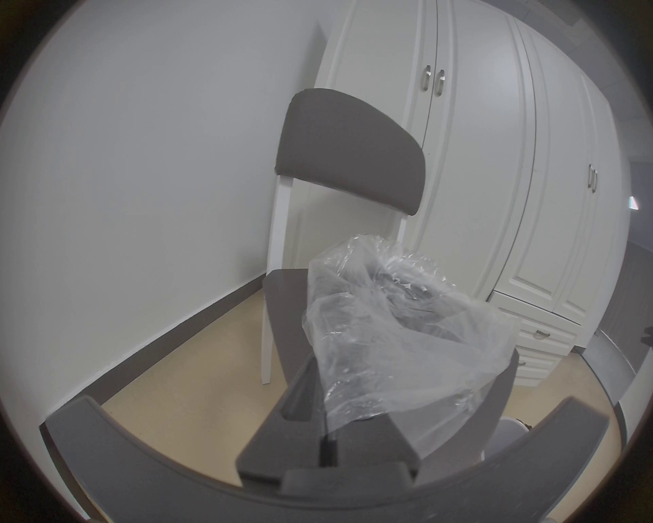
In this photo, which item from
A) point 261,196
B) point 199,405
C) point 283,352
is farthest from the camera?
point 261,196

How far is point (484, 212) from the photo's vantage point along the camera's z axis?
42.3cm

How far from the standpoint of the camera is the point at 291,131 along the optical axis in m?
0.245

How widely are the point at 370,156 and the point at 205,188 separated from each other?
0.517 m

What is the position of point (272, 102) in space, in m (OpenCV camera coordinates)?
(-0.232, -0.699, 0.587)

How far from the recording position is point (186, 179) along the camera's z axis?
41.1 cm

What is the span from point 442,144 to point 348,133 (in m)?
0.348

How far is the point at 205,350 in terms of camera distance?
0.535 meters

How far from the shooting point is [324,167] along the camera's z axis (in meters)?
0.289

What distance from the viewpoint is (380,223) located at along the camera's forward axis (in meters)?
0.537

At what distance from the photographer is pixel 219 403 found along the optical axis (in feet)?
1.257

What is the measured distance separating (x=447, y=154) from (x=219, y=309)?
103.6cm

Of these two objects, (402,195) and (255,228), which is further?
(255,228)

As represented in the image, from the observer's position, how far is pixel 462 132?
1.218ft

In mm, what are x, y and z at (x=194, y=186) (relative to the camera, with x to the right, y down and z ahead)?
(-411, -236, 443)

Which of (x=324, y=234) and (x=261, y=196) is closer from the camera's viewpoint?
(x=324, y=234)

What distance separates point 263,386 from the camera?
48.3 cm

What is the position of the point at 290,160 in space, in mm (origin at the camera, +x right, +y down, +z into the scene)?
(-59, -167, 262)

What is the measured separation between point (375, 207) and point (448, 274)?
0.330m

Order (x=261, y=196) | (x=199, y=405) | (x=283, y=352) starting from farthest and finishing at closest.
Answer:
(x=261, y=196), (x=199, y=405), (x=283, y=352)

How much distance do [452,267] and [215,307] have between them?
928mm

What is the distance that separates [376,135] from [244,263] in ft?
2.491

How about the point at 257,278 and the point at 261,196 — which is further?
the point at 257,278
